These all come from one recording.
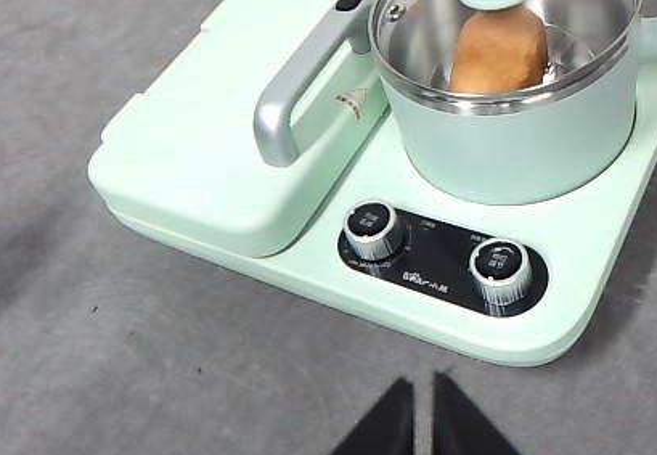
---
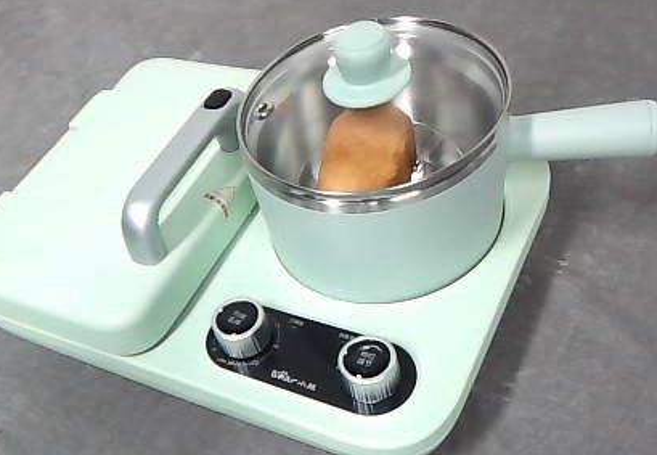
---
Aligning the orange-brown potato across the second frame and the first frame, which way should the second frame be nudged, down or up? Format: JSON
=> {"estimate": "up"}
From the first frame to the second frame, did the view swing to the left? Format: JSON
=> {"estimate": "no"}
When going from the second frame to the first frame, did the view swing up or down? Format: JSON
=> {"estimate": "down"}
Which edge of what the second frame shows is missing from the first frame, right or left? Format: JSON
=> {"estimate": "right"}
